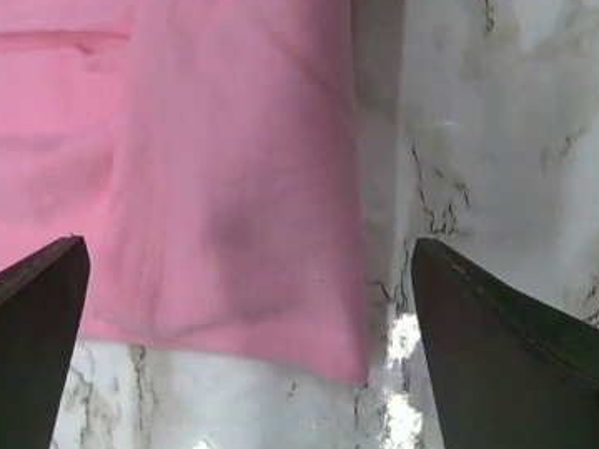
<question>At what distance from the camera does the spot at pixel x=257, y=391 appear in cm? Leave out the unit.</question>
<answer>21.9</answer>
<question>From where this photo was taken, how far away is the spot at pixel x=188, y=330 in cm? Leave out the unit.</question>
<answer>19.7</answer>
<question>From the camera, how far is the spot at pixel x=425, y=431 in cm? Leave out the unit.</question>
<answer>20.0</answer>
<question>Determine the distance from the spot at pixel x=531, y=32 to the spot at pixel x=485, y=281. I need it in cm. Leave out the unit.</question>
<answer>10.3</answer>
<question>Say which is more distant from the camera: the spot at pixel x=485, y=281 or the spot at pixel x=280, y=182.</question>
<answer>spot at pixel x=280, y=182</answer>
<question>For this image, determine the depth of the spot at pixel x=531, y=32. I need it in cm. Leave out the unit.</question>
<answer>18.8</answer>
